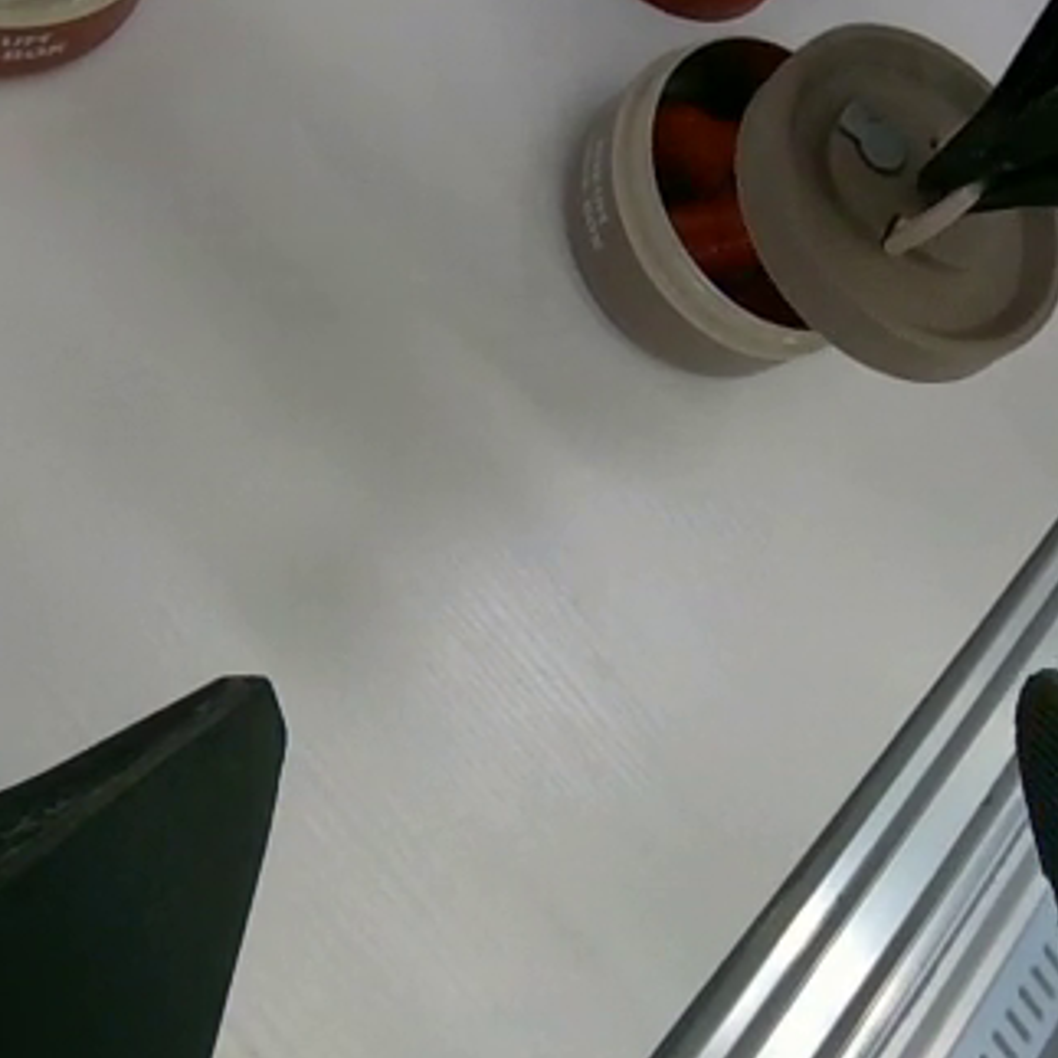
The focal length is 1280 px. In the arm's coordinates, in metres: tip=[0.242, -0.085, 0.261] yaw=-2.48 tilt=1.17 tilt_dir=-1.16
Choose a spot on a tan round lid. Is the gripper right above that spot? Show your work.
Tan round lid: at (843, 132)
Spot straight below the gripper: (201, 785)
Offset right in the image ≈ 0.148 m
Offset up in the image ≈ 0.189 m
Image right, in the arm's axes = (cos(yaw), sin(yaw)) = (cos(-2.48), sin(-2.48)) = (-0.789, -0.614)
Image up, in the arm's axes = (-sin(yaw), cos(yaw)) = (0.614, -0.789)
Move = offset right * image right + offset up * image up = 0.148 * (-0.789, -0.614) + 0.189 * (0.614, -0.789) = (-0.001, -0.240) m
Goal = tip + move = (0.242, -0.085) + (-0.001, -0.240) = (0.241, -0.325) m
Length of the move = sqrt((-0.001)^2 + (-0.240)^2) = 0.240 m
Lined up (within 0.02 m)? 0.240 >= 0.02, so no
